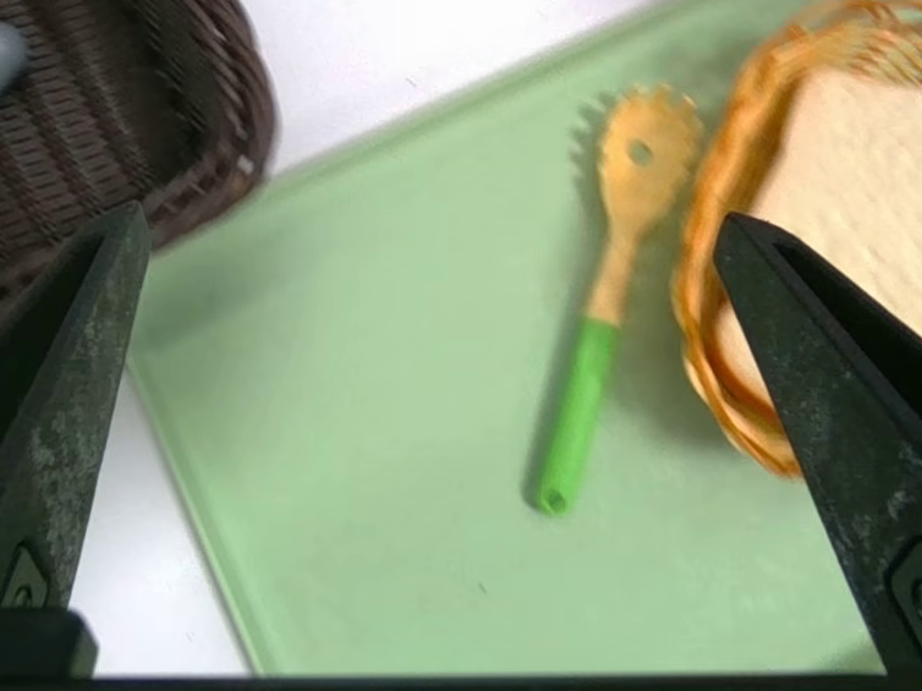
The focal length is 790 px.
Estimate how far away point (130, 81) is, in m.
0.341
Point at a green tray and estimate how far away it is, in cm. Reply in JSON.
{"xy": [355, 325], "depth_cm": 32.5}
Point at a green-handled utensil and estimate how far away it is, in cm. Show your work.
Position in the image: (654, 126)
Endpoints: (545, 454), (667, 89)
Span in pixels = √((667 - 545)² + (454 - 89)²) = 385 px
Actual span ≈ 16.0 cm
Distance from the camera = focal length × actual span / span in pixels = 790 × 16.0 / 385 = 32.8 cm
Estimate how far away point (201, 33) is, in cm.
24.3
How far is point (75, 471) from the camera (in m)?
0.090
